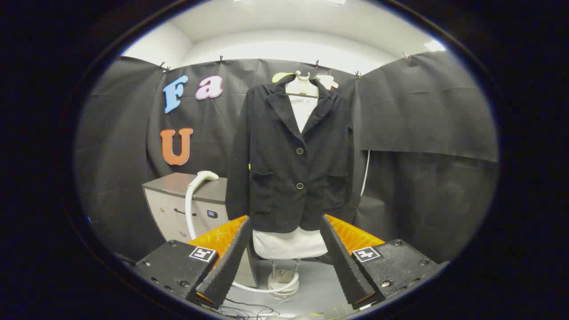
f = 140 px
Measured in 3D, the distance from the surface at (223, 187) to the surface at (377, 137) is 98cm.
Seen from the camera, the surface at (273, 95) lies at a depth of 45cm.
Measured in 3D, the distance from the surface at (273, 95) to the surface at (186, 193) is 51cm.
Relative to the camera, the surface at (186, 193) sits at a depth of 41cm.
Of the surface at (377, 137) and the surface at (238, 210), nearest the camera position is the surface at (238, 210).
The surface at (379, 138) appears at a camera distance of 80cm.
